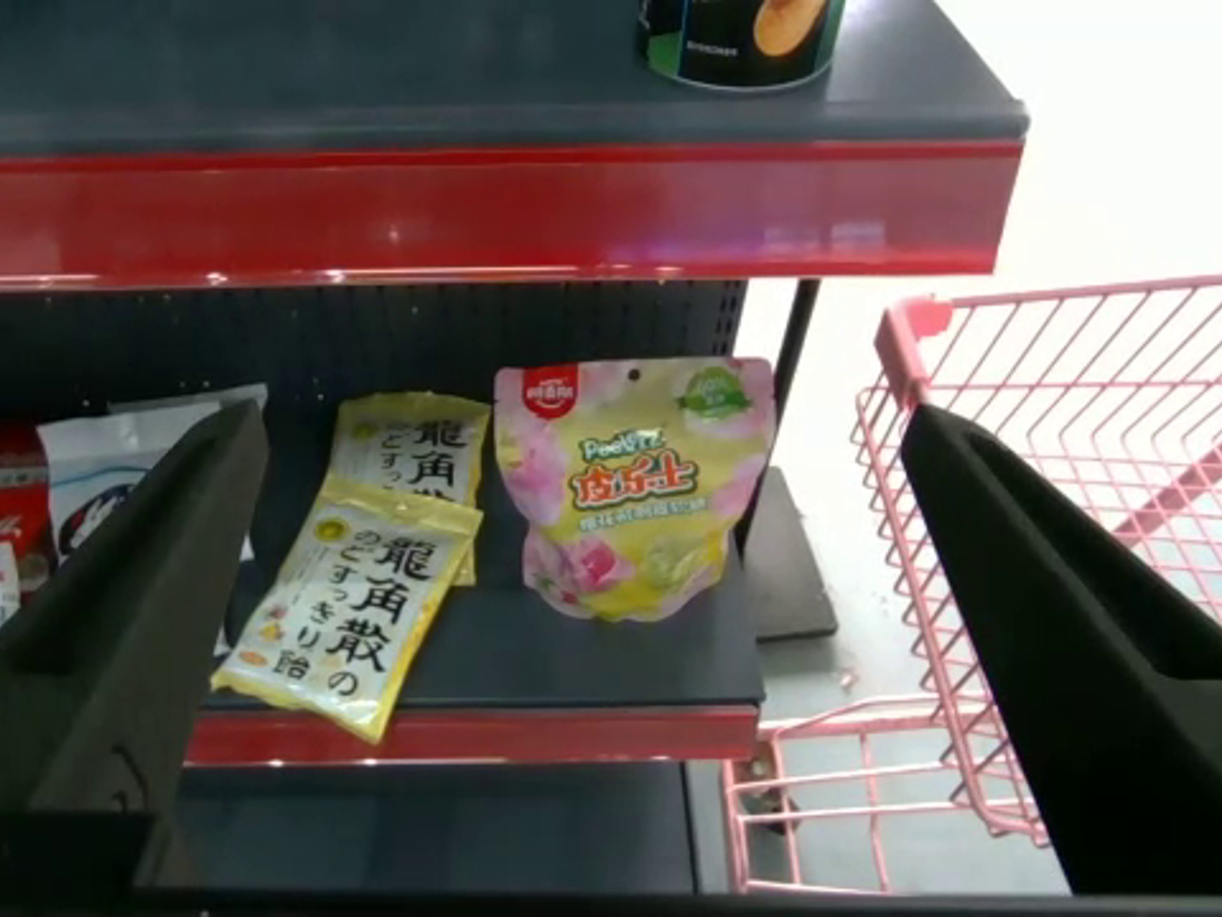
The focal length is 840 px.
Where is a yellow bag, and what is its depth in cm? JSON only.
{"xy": [324, 650], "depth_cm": 57.2}
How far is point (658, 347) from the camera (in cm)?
70.4
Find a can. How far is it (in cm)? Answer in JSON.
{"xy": [714, 42], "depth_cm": 25.3}
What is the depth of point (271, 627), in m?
0.58
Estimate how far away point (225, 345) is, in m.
0.70
